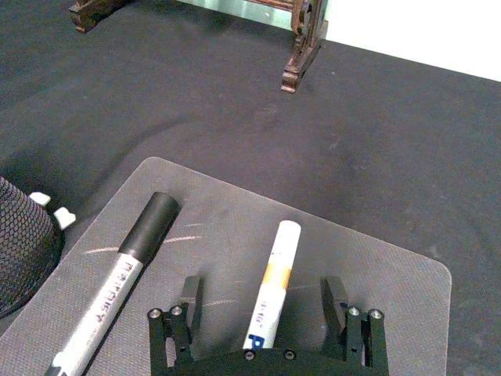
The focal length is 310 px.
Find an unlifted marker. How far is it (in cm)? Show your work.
Location: (275, 262)
Edge pixels: (261, 282), (286, 290)
Size in the image = sqrt((286 - 261)**2 + (290 - 282)**2) = 26 px
Actual size ~ 1.5 cm
Distance from the camera = focal length * actual size / size in the image = 310 * 1.5 / 26 = 17.9 cm
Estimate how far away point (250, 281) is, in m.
0.189
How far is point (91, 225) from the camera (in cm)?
21.2
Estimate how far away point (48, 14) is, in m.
0.368
